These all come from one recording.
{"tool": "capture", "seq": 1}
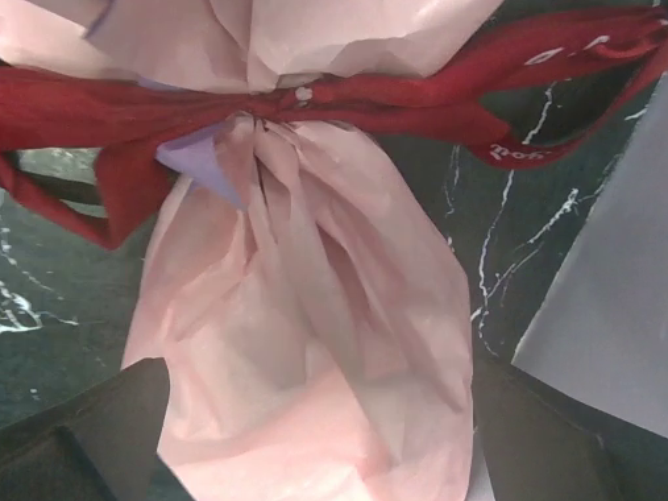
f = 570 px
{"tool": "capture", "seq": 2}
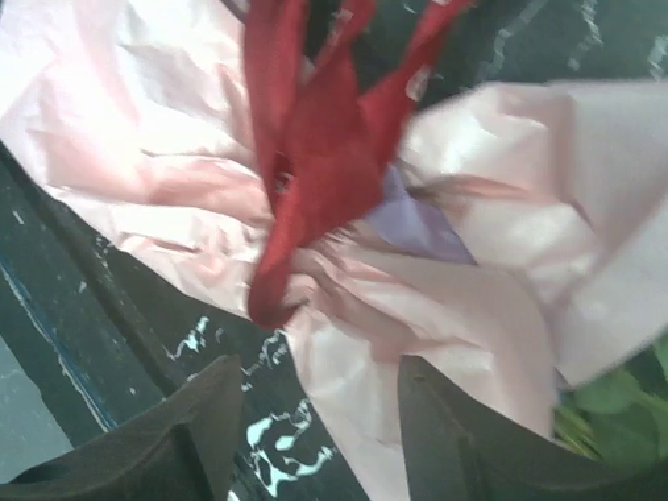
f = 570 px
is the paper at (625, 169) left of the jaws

No

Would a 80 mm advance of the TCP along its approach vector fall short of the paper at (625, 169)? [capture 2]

No

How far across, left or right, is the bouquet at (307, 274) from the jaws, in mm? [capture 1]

right: 3

